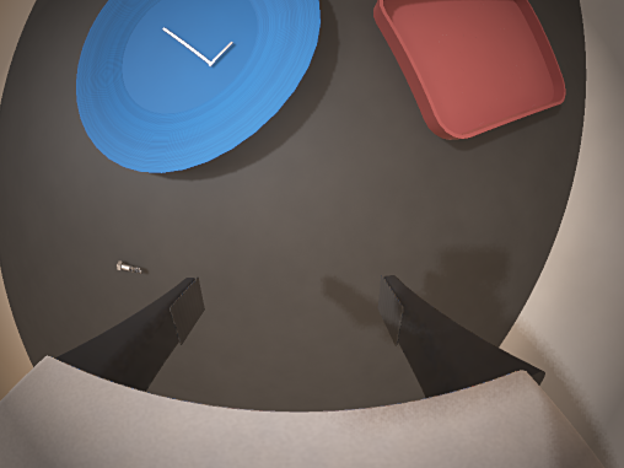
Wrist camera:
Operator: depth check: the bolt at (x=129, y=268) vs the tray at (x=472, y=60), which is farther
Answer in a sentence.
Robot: Given the bolt at (x=129, y=268) and the tray at (x=472, y=60), the farther one from the lens is the bolt.
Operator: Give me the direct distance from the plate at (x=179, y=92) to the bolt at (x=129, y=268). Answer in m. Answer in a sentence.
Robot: The distance separating the plate at (x=179, y=92) and the bolt at (x=129, y=268) is roughly 0.171 meters.
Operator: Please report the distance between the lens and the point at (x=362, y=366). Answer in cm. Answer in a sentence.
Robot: The distance between the lens and the point at (x=362, y=366) is 25.4 centimeters.
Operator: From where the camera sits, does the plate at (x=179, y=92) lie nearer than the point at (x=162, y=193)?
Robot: yes
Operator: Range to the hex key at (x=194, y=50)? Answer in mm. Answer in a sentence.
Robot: Along the camera's viewing axis, the hex key at (x=194, y=50) is 156 millimeters out.
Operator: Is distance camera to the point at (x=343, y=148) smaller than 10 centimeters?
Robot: no
